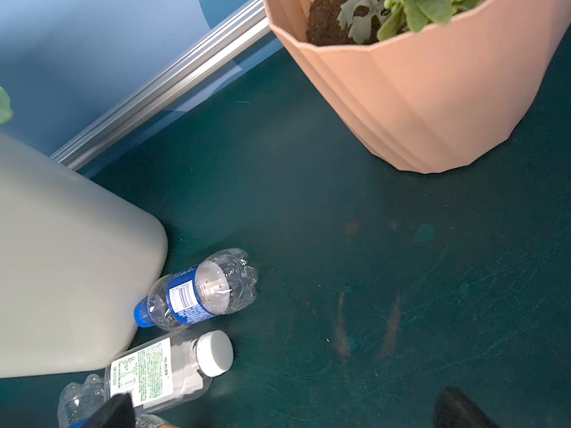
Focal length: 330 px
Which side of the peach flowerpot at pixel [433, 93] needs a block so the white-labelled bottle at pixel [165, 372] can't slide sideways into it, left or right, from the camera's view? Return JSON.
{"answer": "left"}
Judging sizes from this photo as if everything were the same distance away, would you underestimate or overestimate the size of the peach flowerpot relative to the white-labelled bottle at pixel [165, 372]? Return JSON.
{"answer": "overestimate"}
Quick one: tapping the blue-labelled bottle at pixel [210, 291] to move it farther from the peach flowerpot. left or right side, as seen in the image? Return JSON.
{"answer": "right"}
